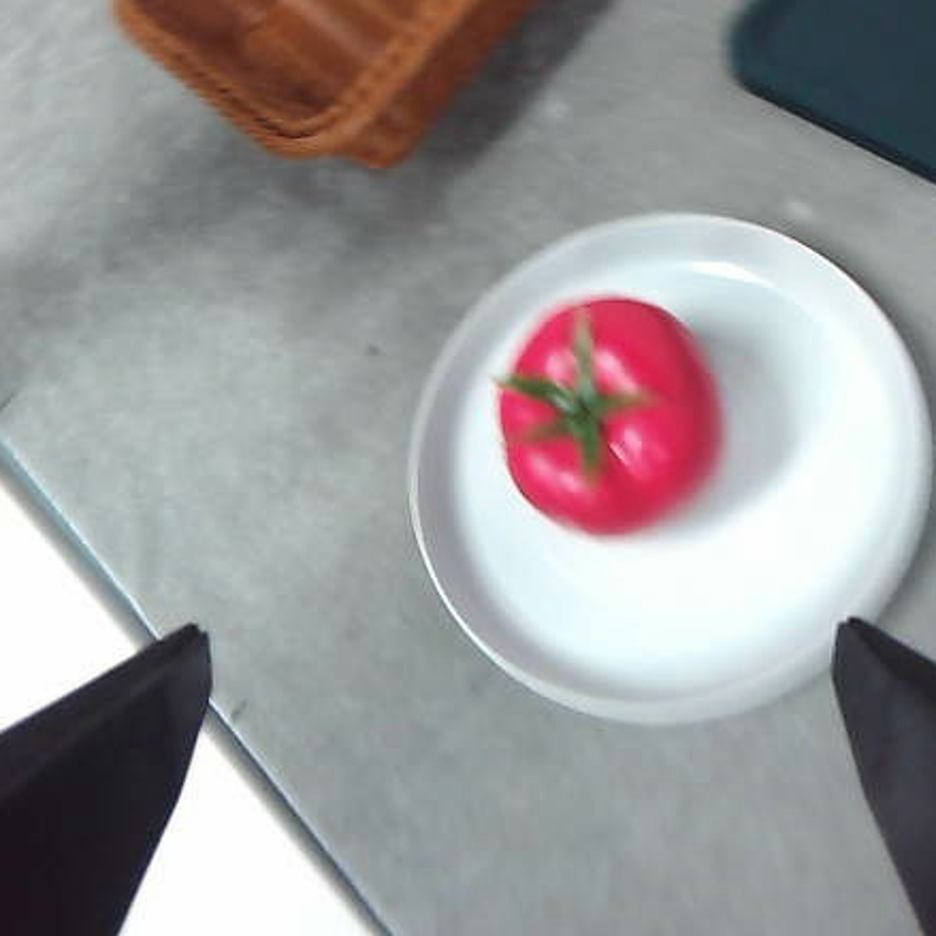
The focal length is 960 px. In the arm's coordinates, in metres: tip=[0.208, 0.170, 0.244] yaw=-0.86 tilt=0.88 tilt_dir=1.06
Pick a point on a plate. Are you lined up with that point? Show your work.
Plate: at (804, 553)
Where the gripper would land if lowered vertically: (782, 789)
Error right in the picture: about 0.017 m
Error up in the picture: about 0.073 m
Picture right, in the arm's axes = (cos(yaw), sin(yaw)) = (cos(-0.86), sin(-0.86)) = (0.652, -0.758)
Picture up, in the arm's axes = (-sin(yaw), cos(yaw)) = (0.758, 0.652)
Move = error right * picture right + error up * picture up = 0.017 * (0.652, -0.758) + 0.073 * (0.758, 0.652) = (0.066, 0.035) m
Goal = tip + move = (0.208, 0.170) + (0.066, 0.035) = (0.274, 0.205) m
Length of the move = sqrt(0.066^2 + 0.035^2) = 0.075 m
Lined up (within 0.02 m)? 0.075 >= 0.02, so no
